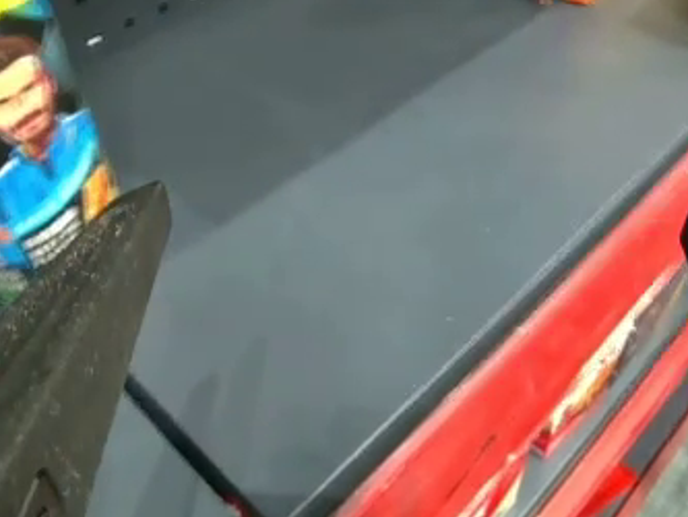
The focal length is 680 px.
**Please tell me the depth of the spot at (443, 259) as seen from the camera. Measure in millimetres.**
288

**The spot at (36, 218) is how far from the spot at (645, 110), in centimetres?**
28.7

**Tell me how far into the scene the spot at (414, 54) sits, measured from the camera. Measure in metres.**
0.390

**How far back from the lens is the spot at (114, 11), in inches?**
15.1

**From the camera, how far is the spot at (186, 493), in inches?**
9.0

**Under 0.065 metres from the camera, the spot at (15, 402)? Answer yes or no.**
No

